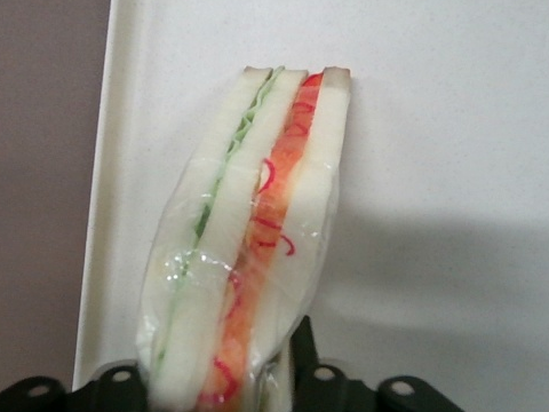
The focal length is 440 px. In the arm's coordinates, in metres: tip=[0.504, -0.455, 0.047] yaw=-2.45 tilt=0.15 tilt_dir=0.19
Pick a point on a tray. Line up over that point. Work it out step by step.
Tray: at (478, 277)
Where the gripper would land: (239, 336)
Error right in the picture ≈ 0.098 m
Error up in the picture ≈ 0.012 m
Picture right, in the arm's axes = (cos(yaw), sin(yaw)) = (cos(-2.45), sin(-2.45)) = (-0.770, -0.638)
Picture up, in the arm's axes = (-sin(yaw), cos(yaw)) = (0.638, -0.770)
Move = error right · picture right + error up · picture up = 0.098 · (-0.770, -0.638) + 0.012 · (0.638, -0.770) = (-0.068, -0.072) m
New position = tip + move = (0.504, -0.455) + (-0.068, -0.072) = (0.436, -0.527) m
Length of the move = √((-0.068)² + (-0.072)²) = 0.099 m
Lined up to begin with (within 0.02 m)? 0.099 ≥ 0.02, so no
